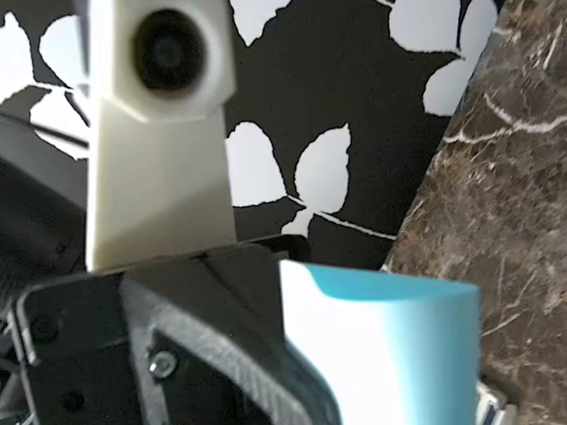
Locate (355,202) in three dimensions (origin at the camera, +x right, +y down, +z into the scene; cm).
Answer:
(9.9, -0.8, 68.4)

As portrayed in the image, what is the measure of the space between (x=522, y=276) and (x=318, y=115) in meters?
0.334

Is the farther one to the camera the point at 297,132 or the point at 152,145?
the point at 297,132

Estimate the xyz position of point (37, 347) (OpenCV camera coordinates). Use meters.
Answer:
(-0.069, 0.037, 0.149)

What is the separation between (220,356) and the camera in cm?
12.0

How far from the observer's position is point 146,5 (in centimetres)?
14.4

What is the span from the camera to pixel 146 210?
0.530 ft

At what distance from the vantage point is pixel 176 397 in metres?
0.135

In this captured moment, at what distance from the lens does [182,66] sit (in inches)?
5.83

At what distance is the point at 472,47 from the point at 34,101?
0.512m

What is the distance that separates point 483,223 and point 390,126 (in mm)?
224

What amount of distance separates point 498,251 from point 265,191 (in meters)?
0.318

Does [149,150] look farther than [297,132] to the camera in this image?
No

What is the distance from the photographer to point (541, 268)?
37.8 centimetres

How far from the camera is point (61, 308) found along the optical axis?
5.97 inches

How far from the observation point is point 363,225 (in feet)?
2.269

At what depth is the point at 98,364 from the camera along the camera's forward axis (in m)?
0.154

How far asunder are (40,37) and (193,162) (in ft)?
1.698

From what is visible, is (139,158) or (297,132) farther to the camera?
(297,132)

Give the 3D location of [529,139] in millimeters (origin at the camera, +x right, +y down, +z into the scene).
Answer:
(221, -59, 453)
